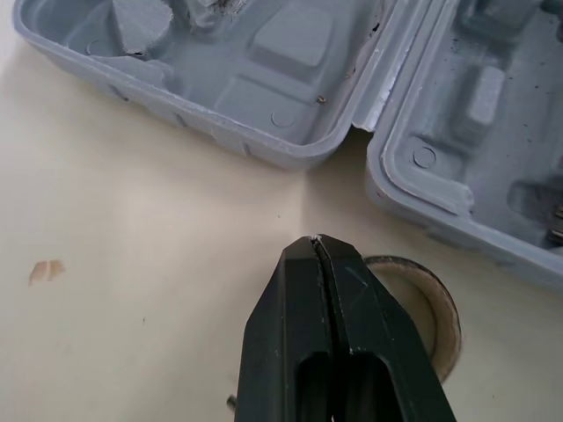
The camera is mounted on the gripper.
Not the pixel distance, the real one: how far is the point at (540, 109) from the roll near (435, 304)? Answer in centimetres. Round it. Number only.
8
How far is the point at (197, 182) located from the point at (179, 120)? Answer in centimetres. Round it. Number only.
2
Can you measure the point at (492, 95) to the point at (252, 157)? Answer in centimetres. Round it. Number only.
8
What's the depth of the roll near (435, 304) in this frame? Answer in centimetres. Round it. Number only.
10
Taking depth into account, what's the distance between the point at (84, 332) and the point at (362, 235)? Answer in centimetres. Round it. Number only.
9
